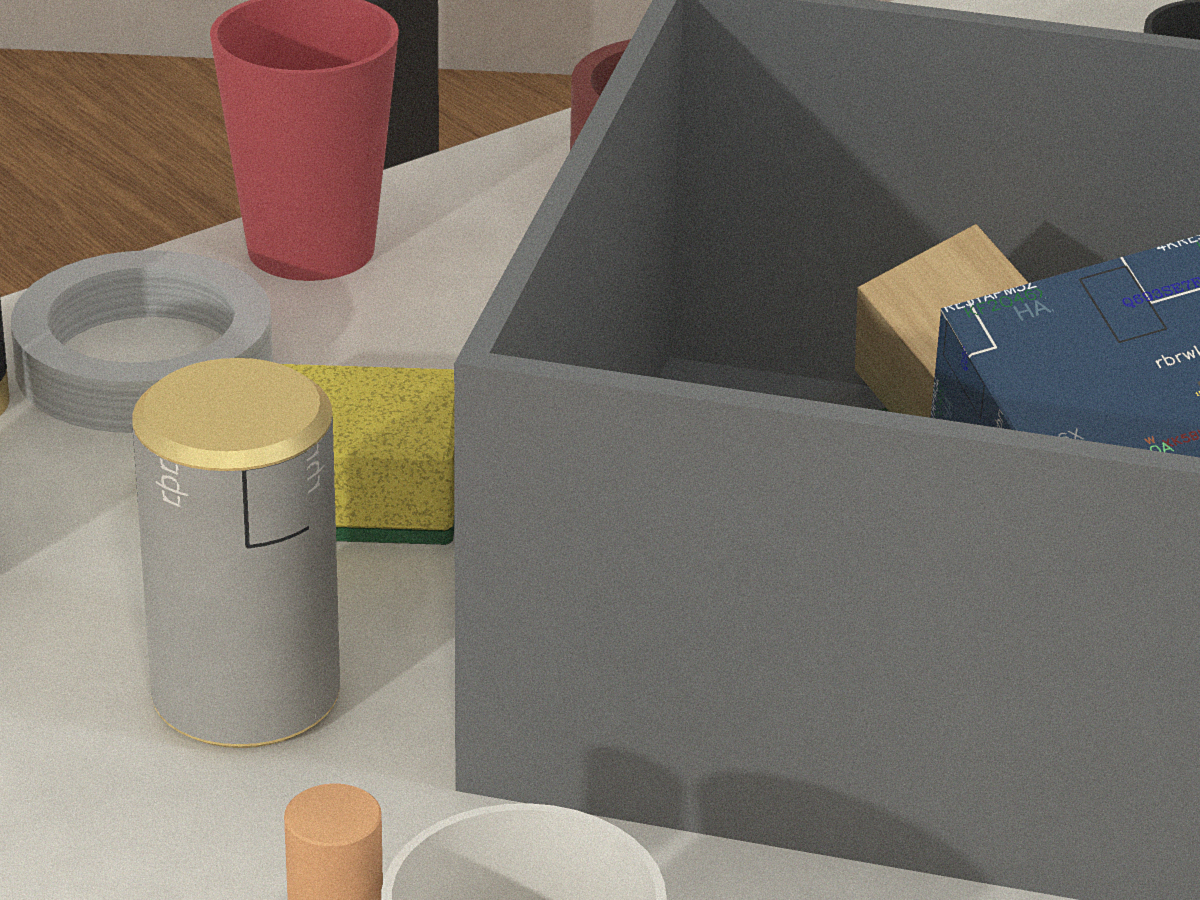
**Looking at this photo, what's the depth of the cup at pixel <307, 128>?**
51.0 inches

**the depth at the can at pixel <238, 550>?**
40.4 inches

**Please report how much more distance separates the camera from the surface at <63, 256> than from the surface at <213, 320>.**
76.2 inches

**What's the camera's distance to the surface at <664, 57>?**
46.6 inches

**Would you say the surface at <913, 404> sits under 28 inches away from the camera? Answer yes or no.**
no

**Between the surface at <247, 66> and the surface at <763, 790>, which is further from where the shot was taken?**
the surface at <247, 66>

**From this vantage point, how far off is the surface at <992, 897>?**
40.1 inches

